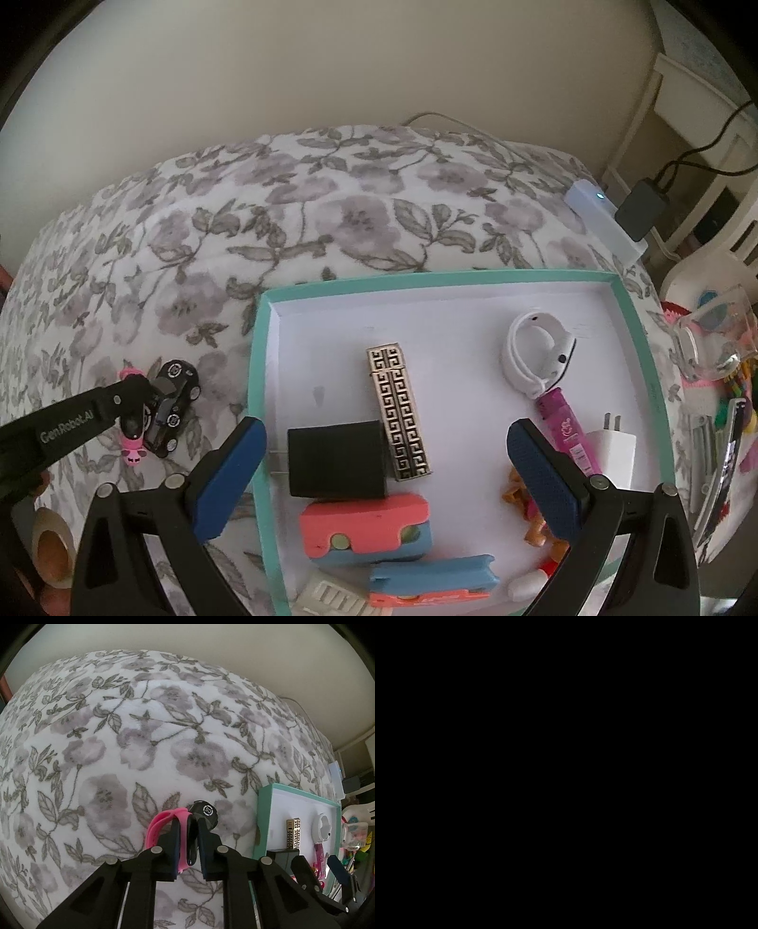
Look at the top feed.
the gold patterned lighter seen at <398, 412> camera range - 0.160 meters
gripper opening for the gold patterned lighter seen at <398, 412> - 0.020 meters
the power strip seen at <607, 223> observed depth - 0.238 meters
